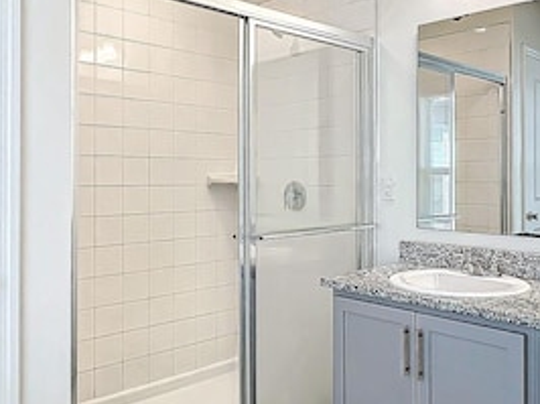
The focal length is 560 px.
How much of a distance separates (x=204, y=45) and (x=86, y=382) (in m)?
1.94

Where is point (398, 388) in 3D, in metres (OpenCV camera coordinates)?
(0.45, 0.64, 1.97)

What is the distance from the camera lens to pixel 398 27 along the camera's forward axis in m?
2.52

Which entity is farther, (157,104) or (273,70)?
(157,104)

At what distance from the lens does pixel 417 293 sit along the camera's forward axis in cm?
190

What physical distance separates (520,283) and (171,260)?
188cm

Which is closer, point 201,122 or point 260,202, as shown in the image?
point 260,202

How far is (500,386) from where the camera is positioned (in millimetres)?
1699

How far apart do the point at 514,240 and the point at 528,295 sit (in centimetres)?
38

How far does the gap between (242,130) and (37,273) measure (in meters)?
0.98

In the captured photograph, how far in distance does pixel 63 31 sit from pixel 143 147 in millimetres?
1462

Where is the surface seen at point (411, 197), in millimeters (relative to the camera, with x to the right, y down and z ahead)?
(636, -24, 2512)

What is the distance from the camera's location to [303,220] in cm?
245

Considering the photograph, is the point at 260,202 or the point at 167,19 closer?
the point at 260,202

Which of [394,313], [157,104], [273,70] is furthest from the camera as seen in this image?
[157,104]

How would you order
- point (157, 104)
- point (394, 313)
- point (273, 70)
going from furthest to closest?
1. point (157, 104)
2. point (273, 70)
3. point (394, 313)

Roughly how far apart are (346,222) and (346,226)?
0.02 meters

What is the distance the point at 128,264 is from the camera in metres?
3.02

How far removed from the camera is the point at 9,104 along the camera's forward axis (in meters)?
1.47

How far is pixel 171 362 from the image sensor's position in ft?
10.7

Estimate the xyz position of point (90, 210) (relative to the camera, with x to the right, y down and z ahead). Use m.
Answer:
(-0.90, 0.03, 2.84)

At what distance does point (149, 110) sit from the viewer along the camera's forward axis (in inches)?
120

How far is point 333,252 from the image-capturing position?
257 cm
